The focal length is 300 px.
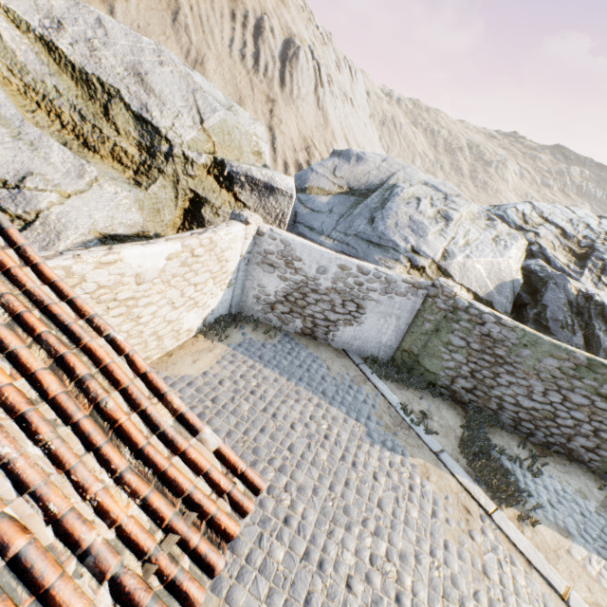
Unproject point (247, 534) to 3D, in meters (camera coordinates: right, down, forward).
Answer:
(-0.89, 3.65, 4.80)

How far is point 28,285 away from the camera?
2.37 m

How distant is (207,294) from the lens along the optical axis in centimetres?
814

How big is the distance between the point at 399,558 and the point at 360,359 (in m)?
5.22

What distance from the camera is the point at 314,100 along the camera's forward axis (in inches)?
1231

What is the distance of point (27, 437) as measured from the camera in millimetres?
1839

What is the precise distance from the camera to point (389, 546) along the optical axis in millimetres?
5258

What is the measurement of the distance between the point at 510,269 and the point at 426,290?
447 cm

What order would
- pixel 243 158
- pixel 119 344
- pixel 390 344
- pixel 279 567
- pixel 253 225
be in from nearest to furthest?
pixel 119 344, pixel 279 567, pixel 253 225, pixel 390 344, pixel 243 158

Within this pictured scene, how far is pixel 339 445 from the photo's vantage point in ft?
22.1

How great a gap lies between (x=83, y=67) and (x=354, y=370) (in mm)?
10920

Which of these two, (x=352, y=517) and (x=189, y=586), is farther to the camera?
(x=352, y=517)

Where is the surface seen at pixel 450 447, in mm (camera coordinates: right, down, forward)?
(3741, 3645, 7699)

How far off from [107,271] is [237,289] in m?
4.48

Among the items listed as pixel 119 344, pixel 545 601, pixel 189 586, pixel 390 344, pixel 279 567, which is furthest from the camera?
pixel 390 344

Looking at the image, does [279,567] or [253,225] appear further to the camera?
[253,225]

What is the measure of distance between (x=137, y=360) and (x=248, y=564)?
3967 millimetres

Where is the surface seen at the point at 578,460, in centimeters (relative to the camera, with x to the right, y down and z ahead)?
(769, 440, 850)

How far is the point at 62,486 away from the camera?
5.82 ft

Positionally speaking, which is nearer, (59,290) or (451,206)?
(59,290)

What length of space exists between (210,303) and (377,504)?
20.2 feet

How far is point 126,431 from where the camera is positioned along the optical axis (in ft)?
6.91

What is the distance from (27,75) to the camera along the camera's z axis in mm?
7211
